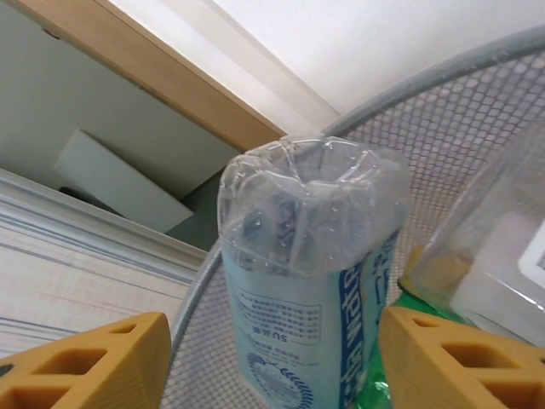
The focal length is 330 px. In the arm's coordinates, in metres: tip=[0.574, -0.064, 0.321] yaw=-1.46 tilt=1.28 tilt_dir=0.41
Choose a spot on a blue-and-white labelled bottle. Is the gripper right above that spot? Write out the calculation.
Blue-and-white labelled bottle: at (311, 282)
Spot straight below the gripper: (301, 334)
Gap right in the picture ≈ 0.013 m
Gap up in the picture ≈ 0.010 m
Picture right, in the arm's axes = (cos(yaw), sin(yaw)) = (cos(-1.46), sin(-1.46)) = (0.111, -0.994)
Picture up, in the arm's axes = (-sin(yaw), cos(yaw)) = (0.994, 0.111)
Move = gap right × picture right + gap up × picture up = 0.013 × (0.111, -0.994) + 0.010 × (0.994, 0.111) = (0.011, -0.012) m
New position = tip + move = (0.574, -0.064) + (0.011, -0.012) = (0.585, -0.076) m
Length of the move = √(0.011² + (-0.012)²) = 0.016 m
Lined up (within 0.02 m)? 0.016 < 0.02, so yes
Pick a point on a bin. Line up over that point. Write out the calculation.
Bin: at (443, 128)
Spot straight below the gripper: (301, 334)
Gap right in the picture ≈ 0.058 m
Gap up in the picture ≈ 0.065 m
Picture right, in the arm's axes = (cos(yaw), sin(yaw)) = (cos(-1.46), sin(-1.46)) = (0.111, -0.994)
Picture up, in the arm's axes = (-sin(yaw), cos(yaw)) = (0.994, 0.111)
Move = gap right × picture right + gap up × picture up = 0.058 × (0.111, -0.994) + 0.065 × (0.994, 0.111) = (0.071, -0.050) m
New position = tip + move = (0.574, -0.064) + (0.071, -0.050) = (0.645, -0.114) m
Length of the move = √(0.071² + (-0.050)²) = 0.087 m
Lined up to begin with (within 0.02 m)? 0.087 ≥ 0.02, so no
